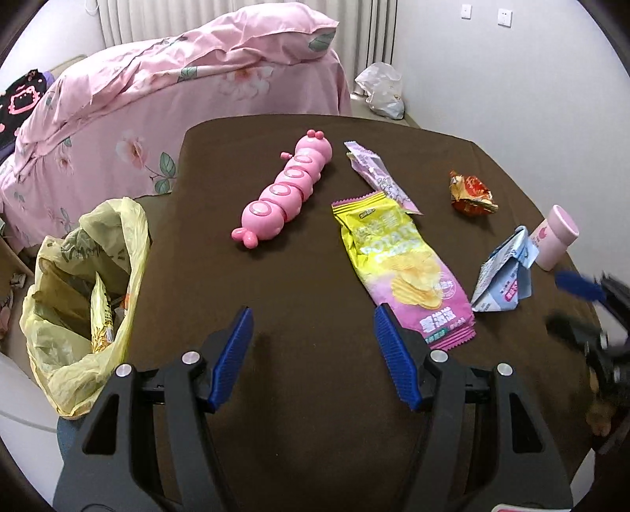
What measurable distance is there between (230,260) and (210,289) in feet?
0.085

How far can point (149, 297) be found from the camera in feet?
0.456

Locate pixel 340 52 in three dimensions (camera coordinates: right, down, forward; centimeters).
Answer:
(24.3, -171.0, 155.2)

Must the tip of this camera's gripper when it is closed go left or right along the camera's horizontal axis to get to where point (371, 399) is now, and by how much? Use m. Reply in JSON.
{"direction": "right", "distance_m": 0.034}

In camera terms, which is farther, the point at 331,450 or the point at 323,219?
the point at 323,219

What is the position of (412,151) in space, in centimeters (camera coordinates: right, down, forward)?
(14.4, -14.4, 30.6)

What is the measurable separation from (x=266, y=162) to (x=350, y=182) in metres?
0.092

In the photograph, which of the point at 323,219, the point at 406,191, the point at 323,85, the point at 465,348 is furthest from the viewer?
the point at 323,85

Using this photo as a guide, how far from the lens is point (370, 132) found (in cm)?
32.6

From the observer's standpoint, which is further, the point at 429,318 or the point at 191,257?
the point at 191,257

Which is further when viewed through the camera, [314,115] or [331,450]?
[314,115]

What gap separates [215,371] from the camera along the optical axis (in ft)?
0.227

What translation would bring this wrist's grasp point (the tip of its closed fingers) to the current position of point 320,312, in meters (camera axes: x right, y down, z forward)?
(0.005, 0.003, 0.016)

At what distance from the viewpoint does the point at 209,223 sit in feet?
0.602

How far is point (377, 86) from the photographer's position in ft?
4.543

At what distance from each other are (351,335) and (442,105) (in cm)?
148.7

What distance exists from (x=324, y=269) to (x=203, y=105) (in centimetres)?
42.8

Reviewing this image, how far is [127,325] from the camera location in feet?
0.412

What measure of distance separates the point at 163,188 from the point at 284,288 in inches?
21.19

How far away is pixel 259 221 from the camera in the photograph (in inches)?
6.43

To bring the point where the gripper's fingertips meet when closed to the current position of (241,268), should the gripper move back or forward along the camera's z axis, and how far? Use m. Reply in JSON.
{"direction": "forward", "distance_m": 0.030}

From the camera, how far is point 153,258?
15.8cm

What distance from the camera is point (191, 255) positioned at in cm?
16.4

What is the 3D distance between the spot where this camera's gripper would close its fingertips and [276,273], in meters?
0.044

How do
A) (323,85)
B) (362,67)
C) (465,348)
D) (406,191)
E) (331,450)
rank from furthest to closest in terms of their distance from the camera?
(362,67)
(323,85)
(406,191)
(465,348)
(331,450)

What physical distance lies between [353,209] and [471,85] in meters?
1.223

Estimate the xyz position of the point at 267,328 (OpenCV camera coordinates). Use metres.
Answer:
(-0.027, 0.046, 0.137)
